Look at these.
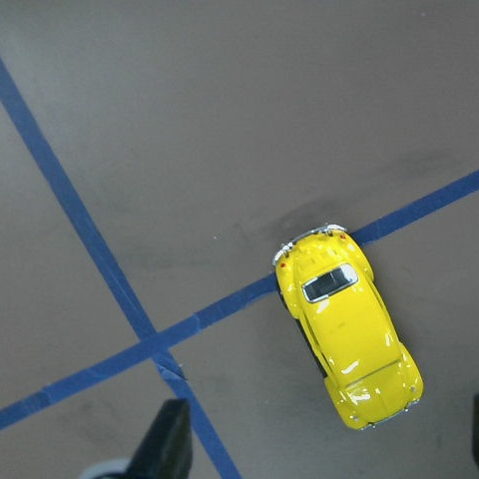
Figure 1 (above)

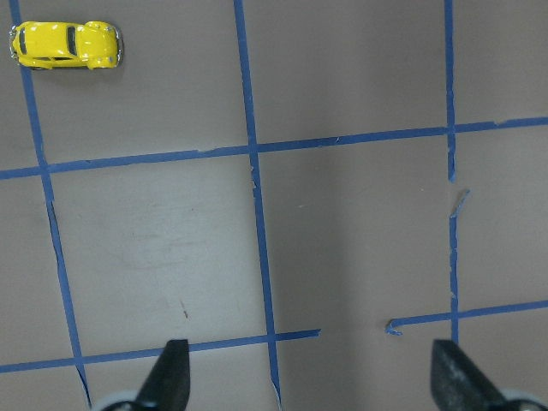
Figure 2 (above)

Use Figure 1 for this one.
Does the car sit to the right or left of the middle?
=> right
